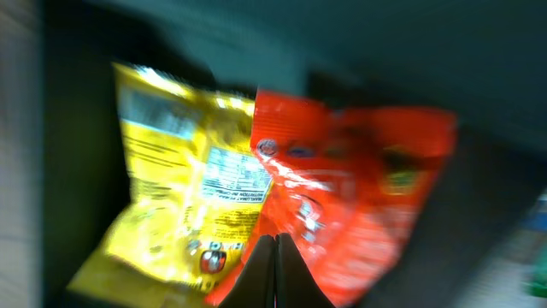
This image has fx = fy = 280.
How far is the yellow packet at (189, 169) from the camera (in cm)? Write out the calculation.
True size ≈ 12.4 cm
Opposite edges: (184, 283), (194, 89)
Size in pixels = √((194 - 184)² + (283 - 89)²) = 194 px
Distance = focal length · true size / size in pixels = 280 · 12.4 / 194 = 17.9 cm
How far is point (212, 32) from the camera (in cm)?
16.2
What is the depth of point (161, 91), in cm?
15.5
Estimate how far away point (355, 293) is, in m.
0.170
